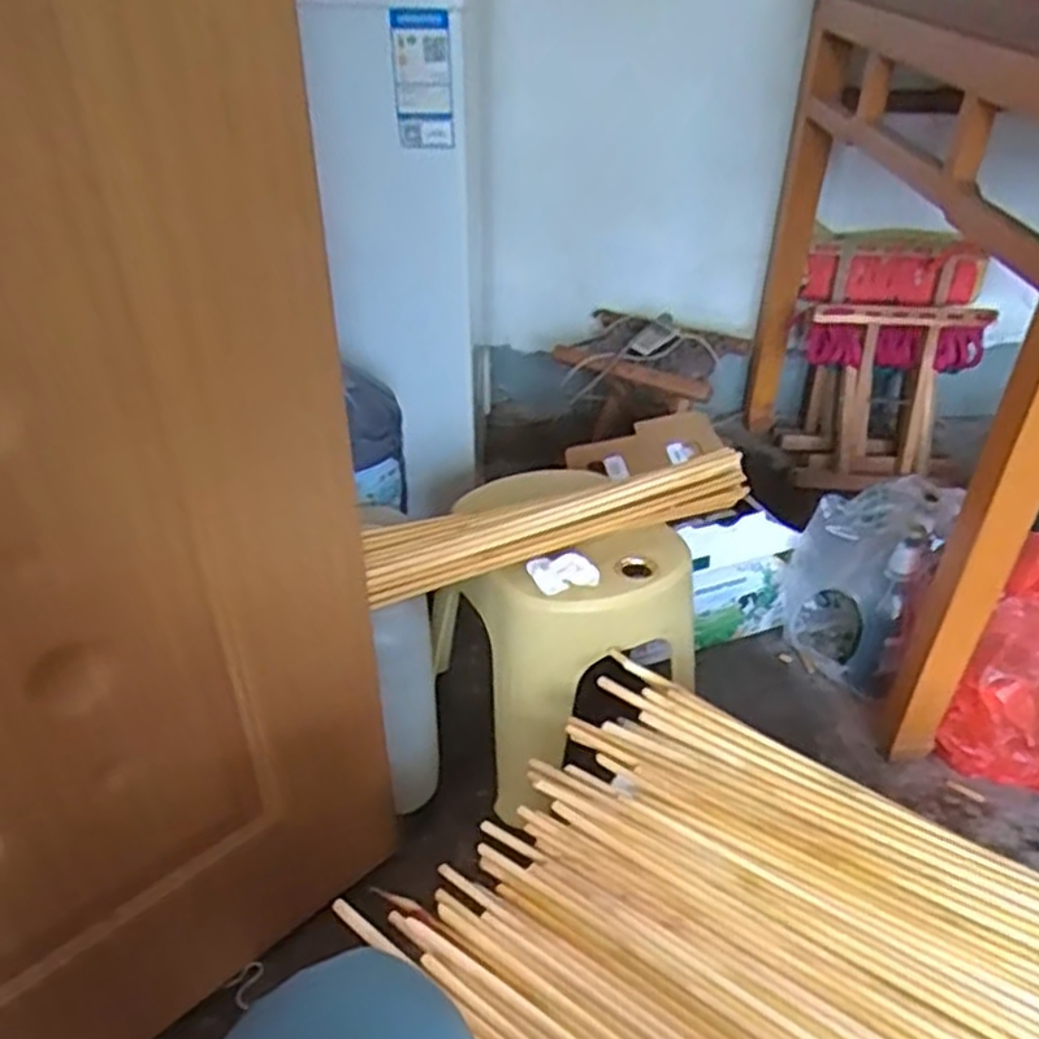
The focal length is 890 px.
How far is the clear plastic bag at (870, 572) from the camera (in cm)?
121.7
